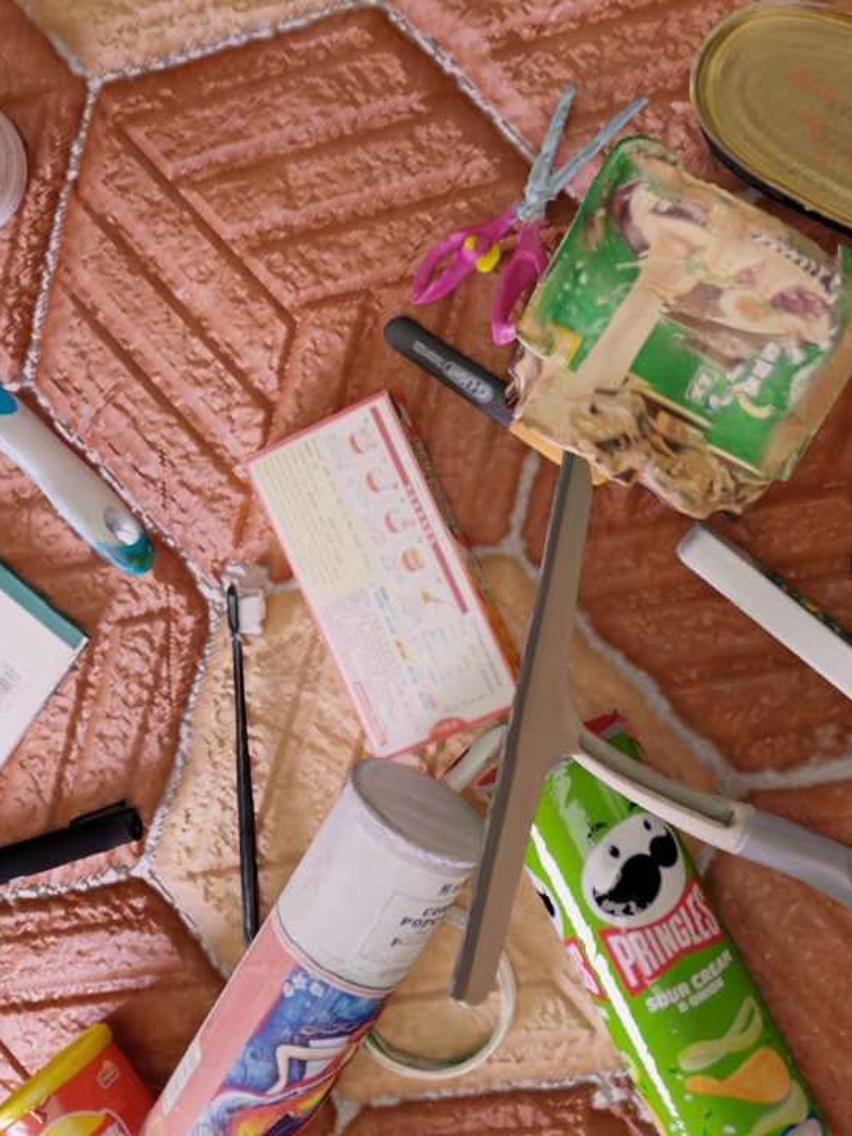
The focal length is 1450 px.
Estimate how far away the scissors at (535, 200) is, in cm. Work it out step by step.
Opposite edges: (638, 98), (498, 345)
Physical span parallel to the image plane ≈ 12.0 cm
Span in the image = sqrt((638 - 498)^2 + (345 - 98)^2) = 284 px
Distance = focal length * physical span / span in the image = 1450 * 12.0 / 284 = 61.3 cm
